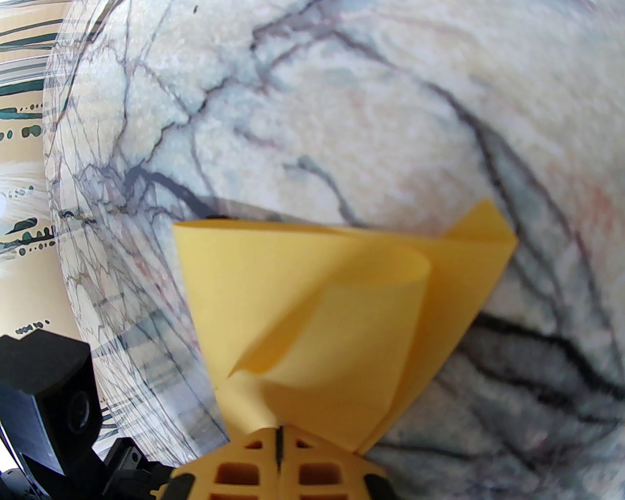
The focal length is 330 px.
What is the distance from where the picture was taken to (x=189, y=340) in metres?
0.123

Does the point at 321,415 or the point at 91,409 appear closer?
the point at 321,415

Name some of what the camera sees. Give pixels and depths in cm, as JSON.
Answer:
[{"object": "paper plane", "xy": [318, 303], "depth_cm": 6.7}]

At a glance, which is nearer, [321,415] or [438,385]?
[438,385]

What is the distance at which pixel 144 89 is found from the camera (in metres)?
0.103

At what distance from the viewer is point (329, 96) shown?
5.4 cm

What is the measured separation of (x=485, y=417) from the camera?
0.152ft

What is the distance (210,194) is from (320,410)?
0.064m

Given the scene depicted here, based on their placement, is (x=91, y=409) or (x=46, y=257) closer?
(x=91, y=409)

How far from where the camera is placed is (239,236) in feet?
0.253

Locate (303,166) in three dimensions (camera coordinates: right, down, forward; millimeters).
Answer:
(4, -17, 63)

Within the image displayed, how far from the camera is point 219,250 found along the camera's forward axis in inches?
3.32

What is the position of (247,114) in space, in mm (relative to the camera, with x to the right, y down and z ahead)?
(-8, -31, 70)

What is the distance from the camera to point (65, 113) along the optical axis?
22.2cm

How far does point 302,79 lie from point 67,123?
10.23 inches

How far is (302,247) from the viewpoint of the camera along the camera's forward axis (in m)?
0.066

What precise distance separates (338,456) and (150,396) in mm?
187

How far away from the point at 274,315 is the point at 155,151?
0.233 ft
